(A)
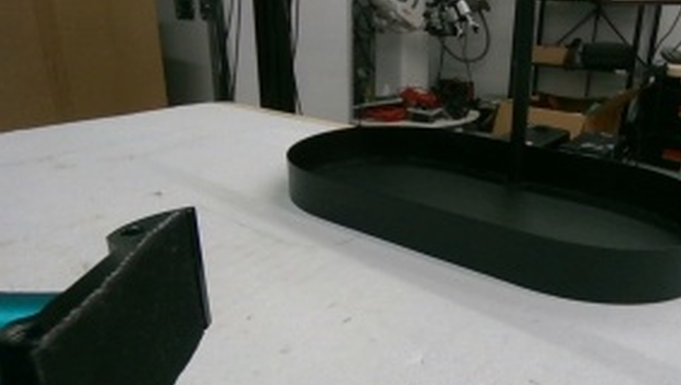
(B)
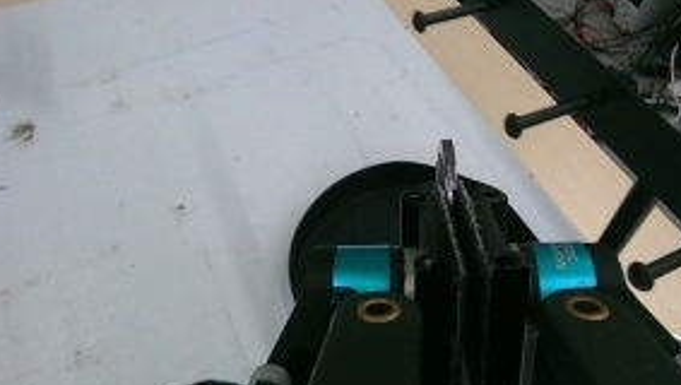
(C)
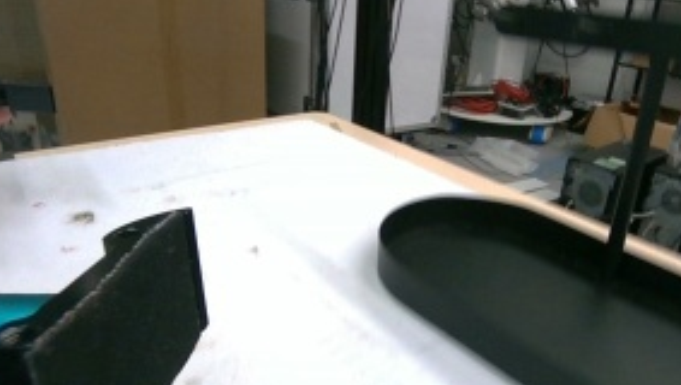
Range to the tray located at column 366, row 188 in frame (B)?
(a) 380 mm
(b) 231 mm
(a)
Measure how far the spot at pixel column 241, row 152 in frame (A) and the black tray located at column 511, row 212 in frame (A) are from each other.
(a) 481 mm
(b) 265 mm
(b)
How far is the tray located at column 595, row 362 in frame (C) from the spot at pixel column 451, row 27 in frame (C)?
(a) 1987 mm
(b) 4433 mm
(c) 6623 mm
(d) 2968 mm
(d)
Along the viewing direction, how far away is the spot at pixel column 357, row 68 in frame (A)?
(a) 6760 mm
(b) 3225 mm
(b)
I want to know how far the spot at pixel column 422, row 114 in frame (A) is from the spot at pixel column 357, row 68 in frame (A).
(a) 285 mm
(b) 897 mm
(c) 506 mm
(c)
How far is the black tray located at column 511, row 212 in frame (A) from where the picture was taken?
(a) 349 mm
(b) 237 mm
(a)
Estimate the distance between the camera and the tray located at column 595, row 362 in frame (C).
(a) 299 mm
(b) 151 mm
(a)
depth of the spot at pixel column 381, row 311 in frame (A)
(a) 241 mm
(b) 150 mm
(a)
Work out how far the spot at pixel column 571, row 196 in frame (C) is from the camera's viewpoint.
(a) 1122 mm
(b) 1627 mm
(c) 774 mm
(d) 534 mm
(b)
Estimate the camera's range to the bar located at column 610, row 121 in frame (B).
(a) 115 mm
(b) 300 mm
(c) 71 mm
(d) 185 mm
(d)
